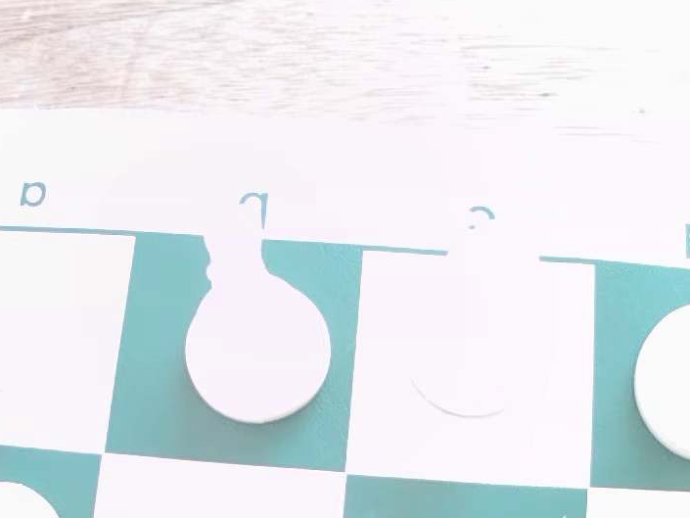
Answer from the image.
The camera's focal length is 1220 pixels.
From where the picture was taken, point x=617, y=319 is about 19 centimeters away.
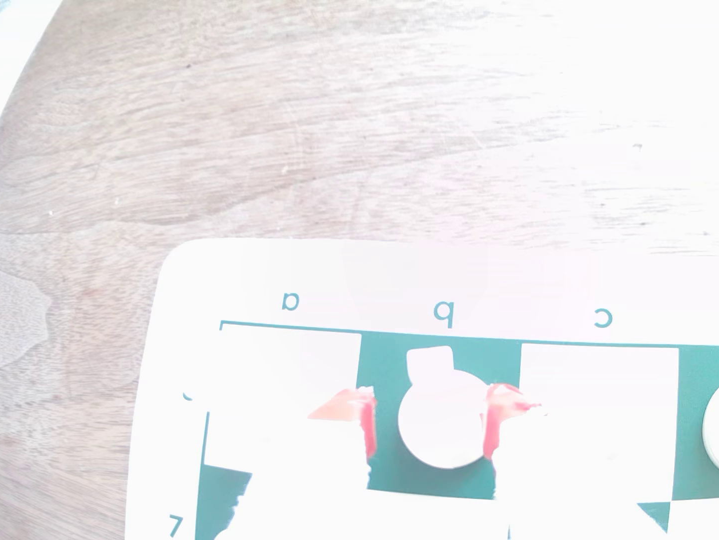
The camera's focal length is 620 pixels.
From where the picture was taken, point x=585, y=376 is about 13 centimeters away.
